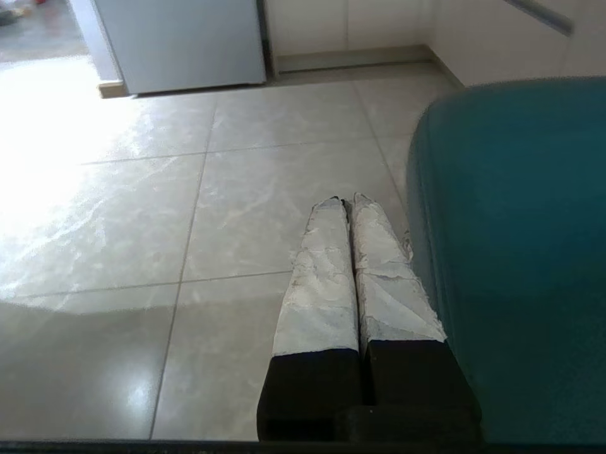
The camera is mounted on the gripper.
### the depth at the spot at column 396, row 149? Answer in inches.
54.5

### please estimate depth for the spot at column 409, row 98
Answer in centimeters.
165.3

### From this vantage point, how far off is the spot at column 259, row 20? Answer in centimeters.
165.9

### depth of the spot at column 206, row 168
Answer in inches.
53.8

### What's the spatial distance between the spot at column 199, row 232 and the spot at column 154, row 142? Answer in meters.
0.561

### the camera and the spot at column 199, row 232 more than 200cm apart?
no

